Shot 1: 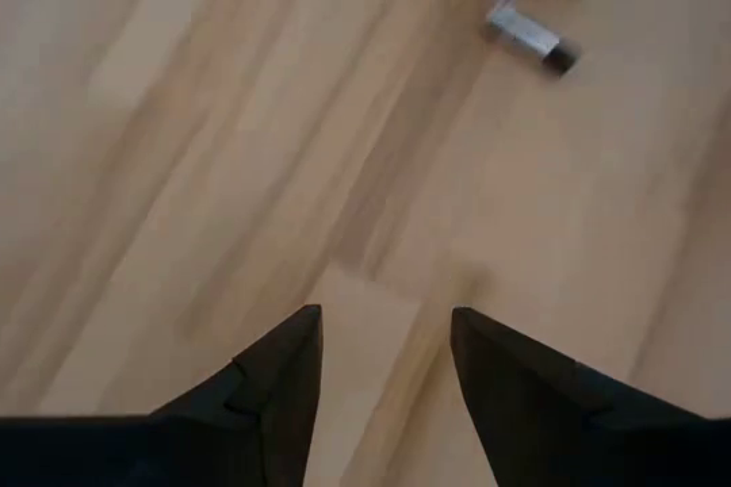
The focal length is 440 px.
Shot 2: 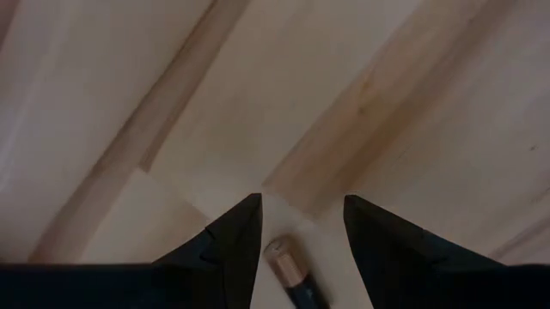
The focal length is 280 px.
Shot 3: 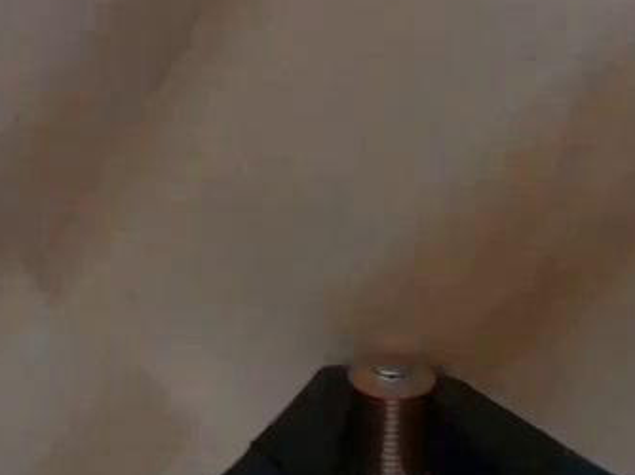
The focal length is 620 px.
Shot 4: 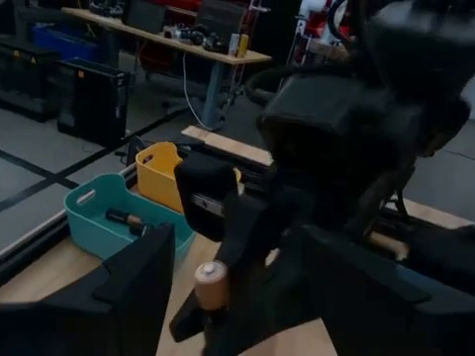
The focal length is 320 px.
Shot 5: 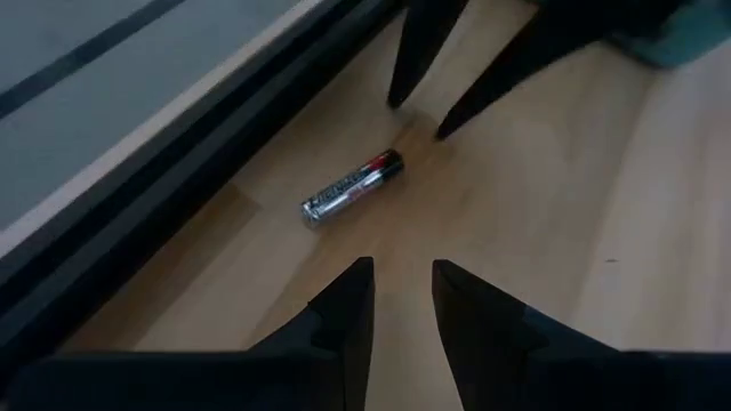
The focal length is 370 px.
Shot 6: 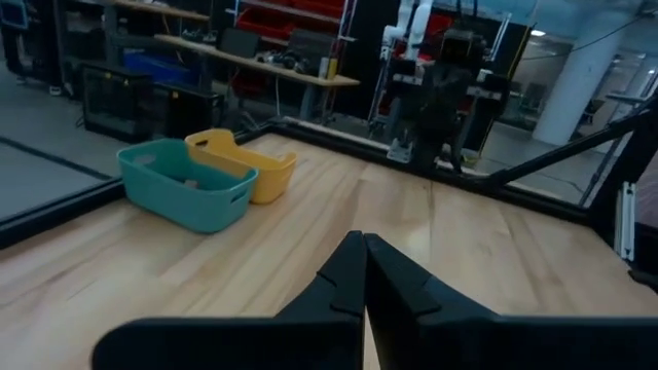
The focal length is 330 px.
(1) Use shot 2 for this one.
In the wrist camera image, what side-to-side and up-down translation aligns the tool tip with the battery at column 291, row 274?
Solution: Left: 0.3 cm; down: 3.7 cm.
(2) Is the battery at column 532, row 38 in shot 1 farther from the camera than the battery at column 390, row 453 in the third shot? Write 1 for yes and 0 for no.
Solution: 1
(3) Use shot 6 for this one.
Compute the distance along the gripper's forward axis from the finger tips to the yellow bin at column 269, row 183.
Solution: ~34.1 cm.
